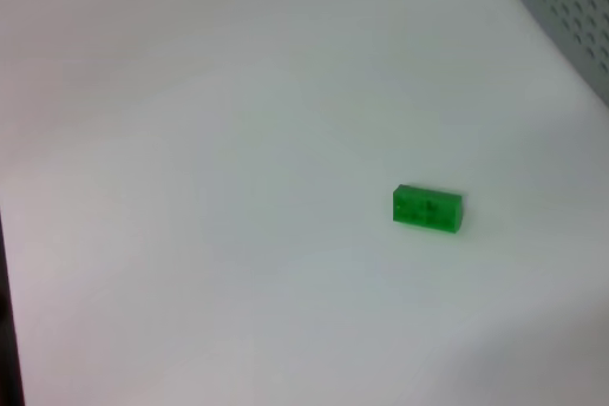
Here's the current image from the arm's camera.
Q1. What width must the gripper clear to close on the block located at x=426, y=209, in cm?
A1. Roughly 1.8 centimetres.

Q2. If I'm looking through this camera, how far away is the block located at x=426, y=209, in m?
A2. The depth is 0.334 metres.

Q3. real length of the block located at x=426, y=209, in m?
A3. Around 0.033 metres, longest side.

